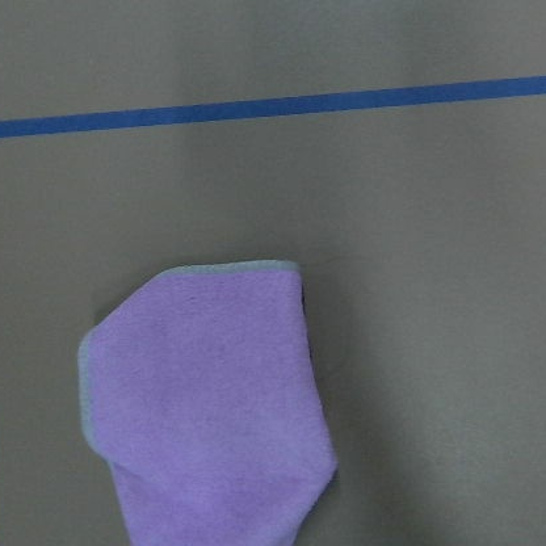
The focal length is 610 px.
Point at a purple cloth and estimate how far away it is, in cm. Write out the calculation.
Pixel: (204, 418)
Edges: (87, 435), (315, 391)
Apparent size = sqrt((315 - 87)^2 + (435 - 391)^2) = 232 px
Physical size ≈ 13.2 cm
Depth = focal length * physical size / apparent size = 610 * 13.2 / 232 = 34.7 cm
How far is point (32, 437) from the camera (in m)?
0.37
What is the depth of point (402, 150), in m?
0.34
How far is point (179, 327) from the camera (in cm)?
34.4
